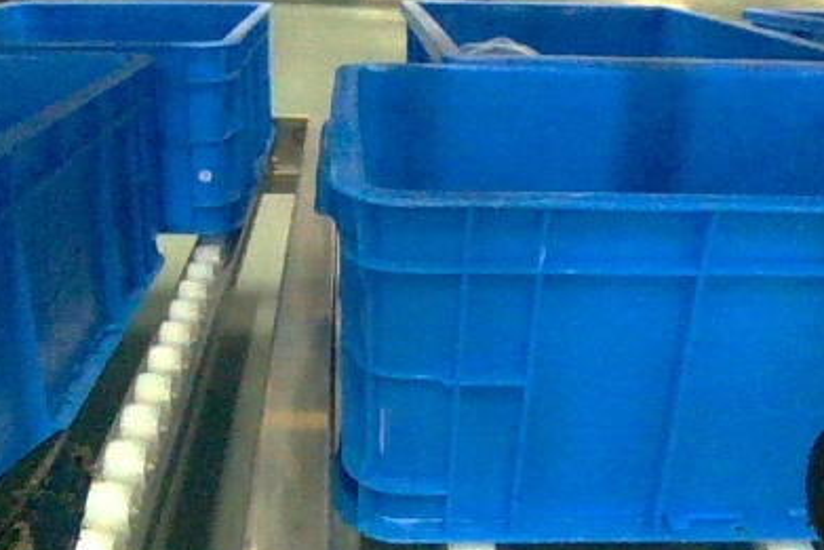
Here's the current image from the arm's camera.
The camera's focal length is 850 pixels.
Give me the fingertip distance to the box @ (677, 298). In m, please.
0.249 meters

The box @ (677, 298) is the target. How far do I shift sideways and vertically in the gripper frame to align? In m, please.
0.108 meters right; 0.102 meters down

